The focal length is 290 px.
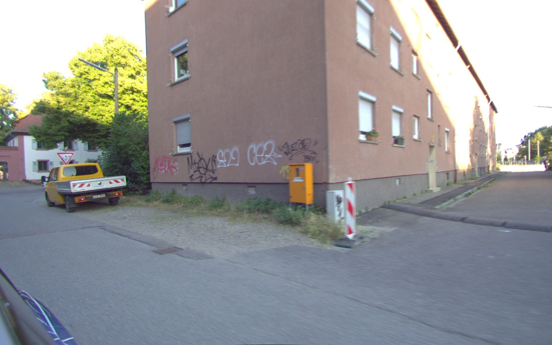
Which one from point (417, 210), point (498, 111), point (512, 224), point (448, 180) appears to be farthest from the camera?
point (498, 111)

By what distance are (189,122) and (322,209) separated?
6500mm

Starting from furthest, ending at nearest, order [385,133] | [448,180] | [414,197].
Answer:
[448,180], [414,197], [385,133]

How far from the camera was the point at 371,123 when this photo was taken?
9.16m

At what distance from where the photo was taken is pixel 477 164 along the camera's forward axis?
28.1 m

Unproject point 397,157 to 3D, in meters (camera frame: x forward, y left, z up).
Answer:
(10.57, -4.64, 0.48)

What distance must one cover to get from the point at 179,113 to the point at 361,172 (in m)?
7.22

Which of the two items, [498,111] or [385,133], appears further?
[498,111]

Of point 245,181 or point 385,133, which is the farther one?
point 385,133

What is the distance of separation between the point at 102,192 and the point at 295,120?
388 inches

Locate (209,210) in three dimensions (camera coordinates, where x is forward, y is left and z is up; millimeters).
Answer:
(9526, 2058, -1245)

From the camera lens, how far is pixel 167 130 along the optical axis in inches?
469

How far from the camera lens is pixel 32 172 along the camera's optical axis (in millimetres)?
38981

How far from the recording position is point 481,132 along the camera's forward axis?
1251 inches

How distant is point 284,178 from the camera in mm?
7853

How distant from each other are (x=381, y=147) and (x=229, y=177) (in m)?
5.04

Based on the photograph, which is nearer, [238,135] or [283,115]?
[283,115]

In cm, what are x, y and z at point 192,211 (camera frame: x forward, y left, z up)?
(984, 272, -134)

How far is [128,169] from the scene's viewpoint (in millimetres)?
14529

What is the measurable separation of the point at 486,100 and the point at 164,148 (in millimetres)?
40751

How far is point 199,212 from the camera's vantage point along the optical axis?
9594mm

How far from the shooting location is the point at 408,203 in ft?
32.6

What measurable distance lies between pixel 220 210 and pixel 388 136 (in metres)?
6.17
